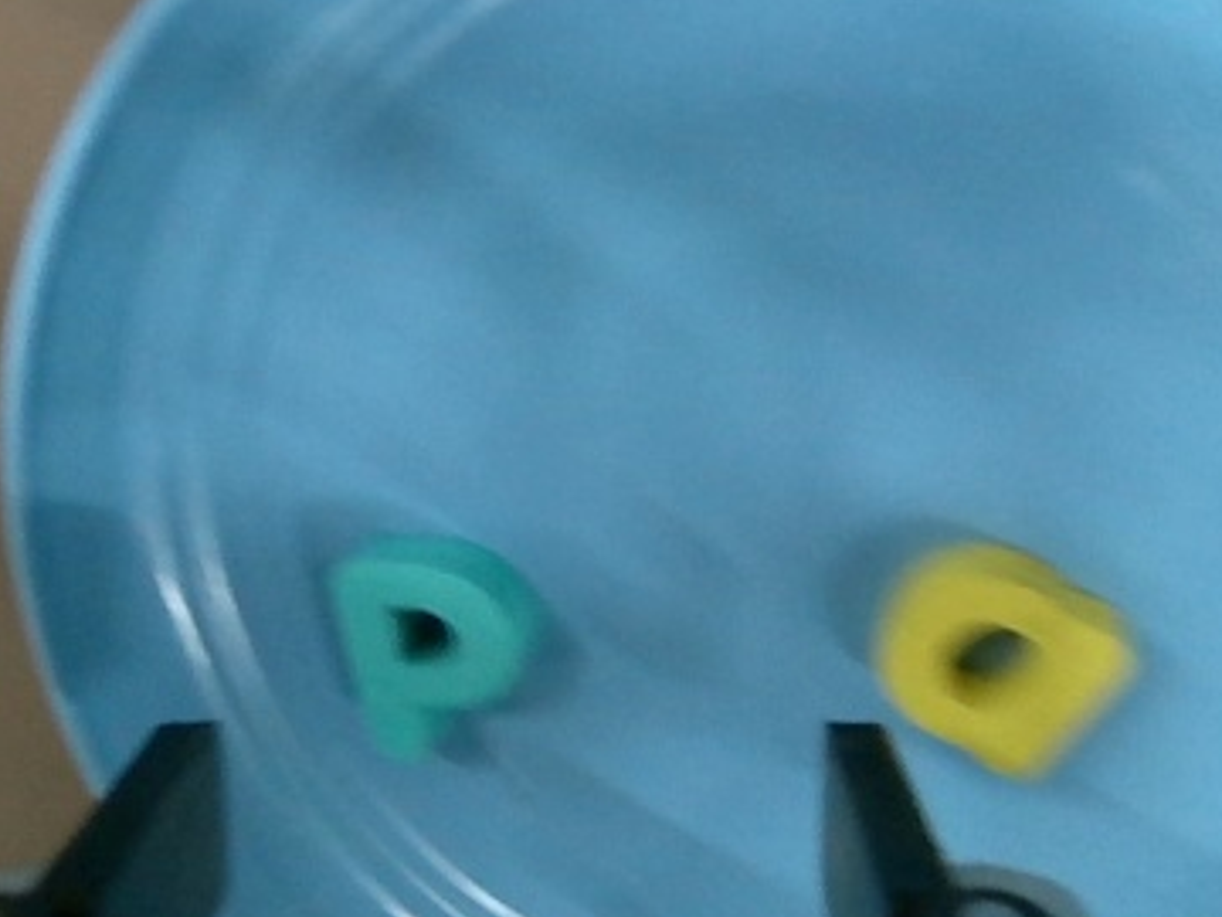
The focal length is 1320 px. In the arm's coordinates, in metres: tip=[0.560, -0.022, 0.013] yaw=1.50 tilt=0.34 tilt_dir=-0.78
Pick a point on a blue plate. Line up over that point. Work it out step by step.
Blue plate: pixel (785, 123)
Where the gripper would land: (552, 699)
Offset right in the picture: about 0.028 m
Offset up in the picture: about 0.079 m
Picture right, in the arm's axes = (cos(yaw), sin(yaw)) = (cos(1.50), sin(1.50)) = (0.071, 0.997)
Picture up, in the arm's axes = (-sin(yaw), cos(yaw)) = (-0.997, 0.071)
Move = offset right * picture right + offset up * picture up = 0.028 * (0.071, 0.997) + 0.079 * (-0.997, 0.071) = (-0.077, 0.034) m
Target = tip + move = (0.560, -0.022) + (-0.077, 0.034) = (0.483, 0.012) m
Distance to move = sqrt((-0.077)^2 + 0.034^2) = 0.084 m
Lined up before the move (within 0.02 m)? 0.084 >= 0.02, so no
